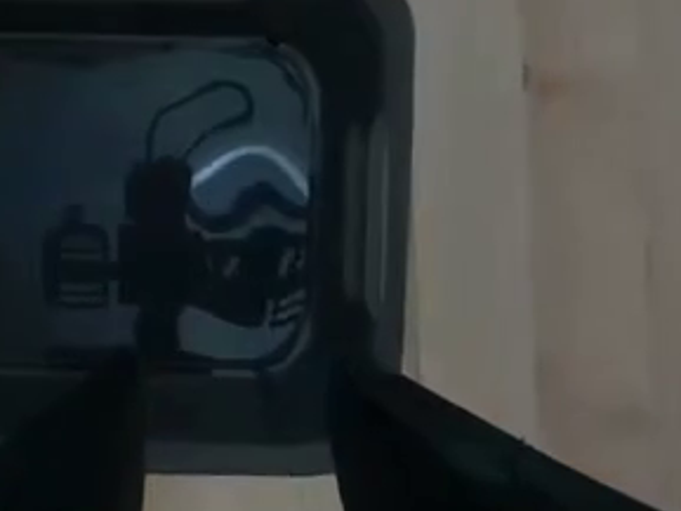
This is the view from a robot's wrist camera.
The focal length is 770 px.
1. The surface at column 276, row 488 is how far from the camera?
The distance from the camera to the surface at column 276, row 488 is 12.2 inches.
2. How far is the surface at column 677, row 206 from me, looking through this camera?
The distance between the lens and the surface at column 677, row 206 is 13.5 inches.
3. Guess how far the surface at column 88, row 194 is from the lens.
The distance between the lens and the surface at column 88, row 194 is 11.4 inches.
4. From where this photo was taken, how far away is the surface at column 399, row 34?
Looking through the camera, the surface at column 399, row 34 is about 8.3 inches away.
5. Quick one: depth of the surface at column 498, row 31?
In this image, the depth of the surface at column 498, row 31 is roughly 12.8 inches.
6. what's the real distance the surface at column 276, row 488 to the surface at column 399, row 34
Straight-line distance, the surface at column 276, row 488 to the surface at column 399, row 34: 7.4 inches.
